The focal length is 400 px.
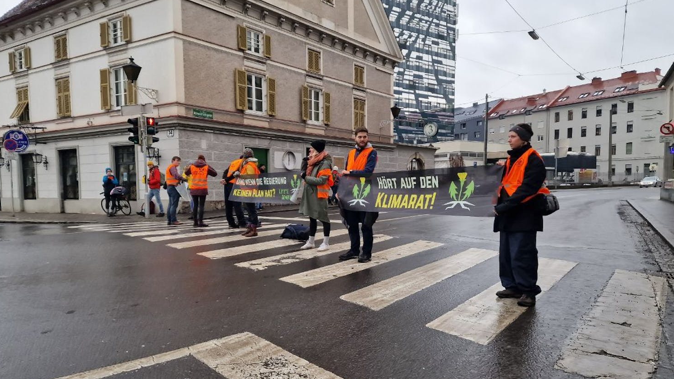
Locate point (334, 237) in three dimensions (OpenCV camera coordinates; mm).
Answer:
(-49, 1063, 8905)

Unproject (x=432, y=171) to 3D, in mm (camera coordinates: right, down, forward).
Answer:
(1436, -267, 6157)

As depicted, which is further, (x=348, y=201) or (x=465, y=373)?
(x=348, y=201)

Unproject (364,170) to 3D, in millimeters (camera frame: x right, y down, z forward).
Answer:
(433, -304, 6484)

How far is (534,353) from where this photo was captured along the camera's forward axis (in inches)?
127

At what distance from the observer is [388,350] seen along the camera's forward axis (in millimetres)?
3239

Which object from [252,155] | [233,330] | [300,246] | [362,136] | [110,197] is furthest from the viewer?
[110,197]

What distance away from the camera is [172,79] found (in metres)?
16.0

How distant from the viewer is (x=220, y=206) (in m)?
17.6

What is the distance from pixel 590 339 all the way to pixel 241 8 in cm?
1890

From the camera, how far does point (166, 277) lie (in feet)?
18.1

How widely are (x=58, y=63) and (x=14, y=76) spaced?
4247 millimetres

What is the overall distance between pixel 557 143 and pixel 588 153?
121ft

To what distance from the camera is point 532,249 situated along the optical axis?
14.4ft

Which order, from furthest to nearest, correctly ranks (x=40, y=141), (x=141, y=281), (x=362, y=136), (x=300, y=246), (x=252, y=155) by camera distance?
(x=40, y=141) → (x=252, y=155) → (x=300, y=246) → (x=362, y=136) → (x=141, y=281)

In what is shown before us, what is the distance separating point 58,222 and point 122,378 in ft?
46.7

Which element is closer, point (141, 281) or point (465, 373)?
point (465, 373)

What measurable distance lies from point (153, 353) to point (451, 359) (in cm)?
231

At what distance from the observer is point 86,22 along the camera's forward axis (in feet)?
59.5

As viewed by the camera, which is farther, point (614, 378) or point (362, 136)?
point (362, 136)

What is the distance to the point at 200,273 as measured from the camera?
572 centimetres

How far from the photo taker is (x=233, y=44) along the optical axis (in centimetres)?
1815

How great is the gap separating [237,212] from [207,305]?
5.99 meters
